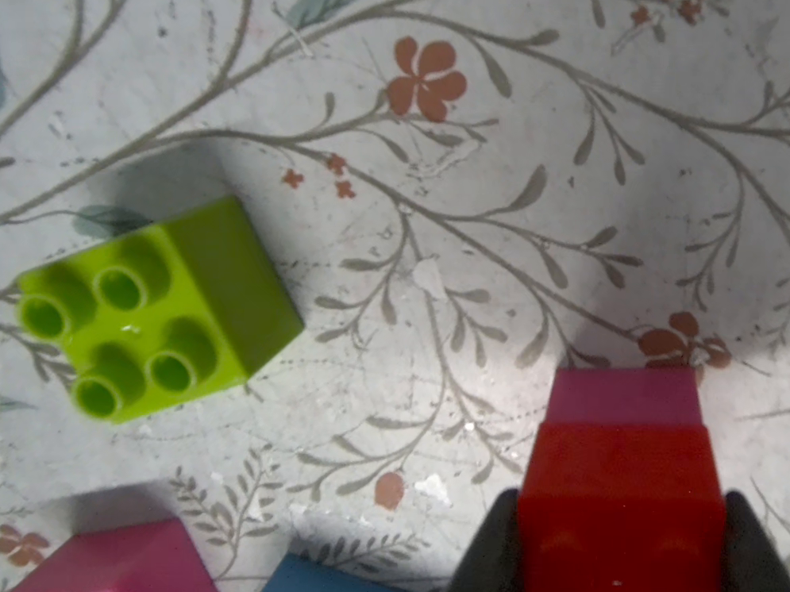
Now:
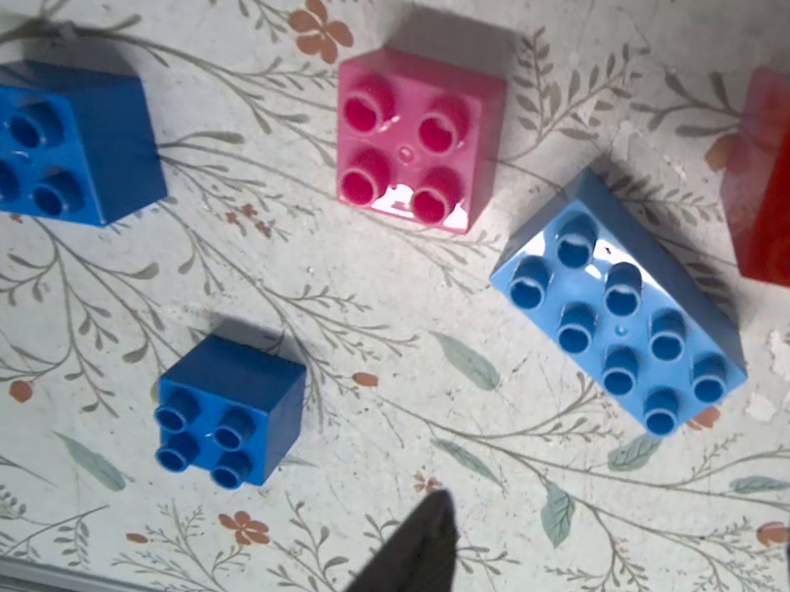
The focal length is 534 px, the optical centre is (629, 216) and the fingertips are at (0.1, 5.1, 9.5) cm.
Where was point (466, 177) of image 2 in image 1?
out of view
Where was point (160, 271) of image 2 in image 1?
out of view
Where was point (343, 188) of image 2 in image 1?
out of view
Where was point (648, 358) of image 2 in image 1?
out of view
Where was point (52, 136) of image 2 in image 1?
out of view
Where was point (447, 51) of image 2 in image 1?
[121, 516]
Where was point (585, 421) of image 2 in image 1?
out of view
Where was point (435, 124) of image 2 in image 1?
out of view
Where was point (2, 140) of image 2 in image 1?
out of view
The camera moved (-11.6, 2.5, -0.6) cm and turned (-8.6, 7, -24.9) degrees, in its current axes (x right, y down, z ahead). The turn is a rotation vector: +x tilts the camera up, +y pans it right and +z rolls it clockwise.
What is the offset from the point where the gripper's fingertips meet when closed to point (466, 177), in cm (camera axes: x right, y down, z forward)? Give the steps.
In image 1: out of view, so can't triangulate
Depth ≈ 12.1 cm
Right of the camera = (x − centre x) × depth / focal length = (466 − 629) × 12.1 / 534 = -3.7 cm
Down from the camera = (y − centre y) × depth / focal length = (177 − 216) × 12.1 / 534 = -0.9 cm
Offset = (right, down, depth) − fingertips = (-3.7, -0.9, 12.1) − (0.1, 5.1, 9.5) = (-3.8, -6.0, 2.6) cm
Between the fingers? no
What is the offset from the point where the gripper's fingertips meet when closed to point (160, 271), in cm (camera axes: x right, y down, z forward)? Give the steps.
In image 1: out of view, so can't triangulate
Depth ≈ 16.0 cm
Right of the camera = (x − centre x) × depth / focal length = (160 − 629) × 16.0 / 534 = -14.1 cm
Down from the camera = (y − centre y) × depth / focal length = (271 − 216) × 16.0 / 534 = 1.6 cm
Offset = (right, down, depth) − fingertips = (-14.1, 1.6, 16.0) − (0.1, 5.1, 9.5) = (-14.2, -3.5, 6.5) cm
Between the fingers? no
